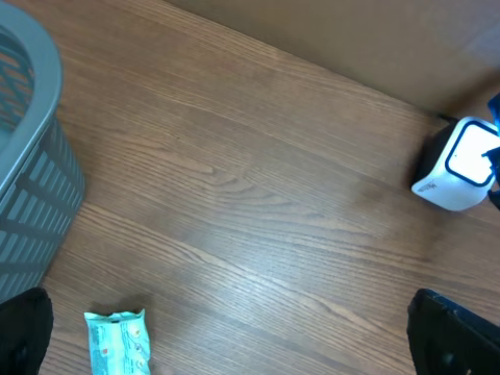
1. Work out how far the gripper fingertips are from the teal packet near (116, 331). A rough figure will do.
0.37 metres
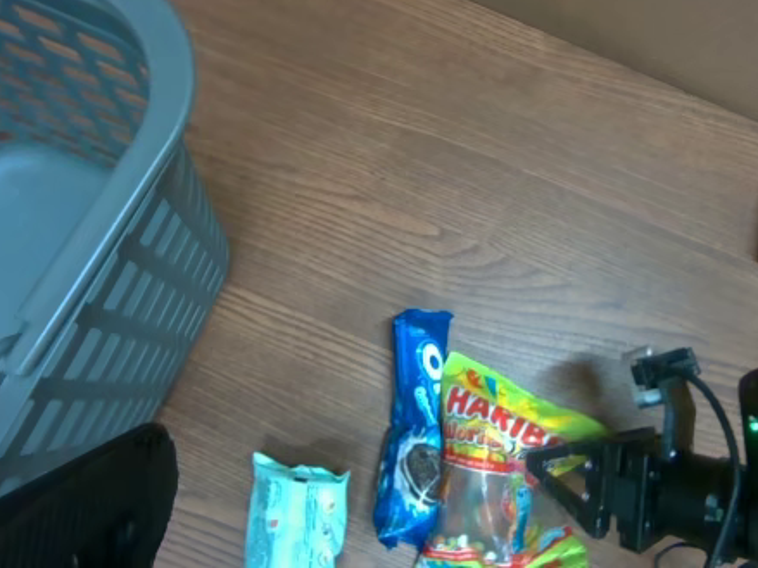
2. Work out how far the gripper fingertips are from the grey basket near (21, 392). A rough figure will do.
0.20 metres
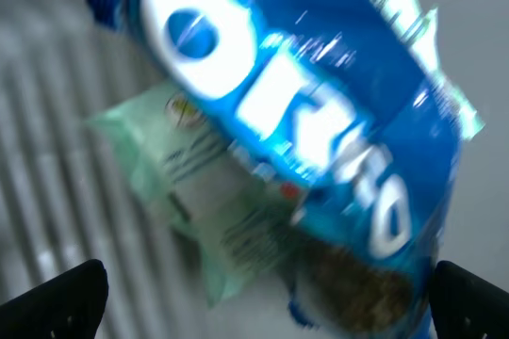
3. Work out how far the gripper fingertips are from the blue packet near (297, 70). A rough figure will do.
0.06 metres
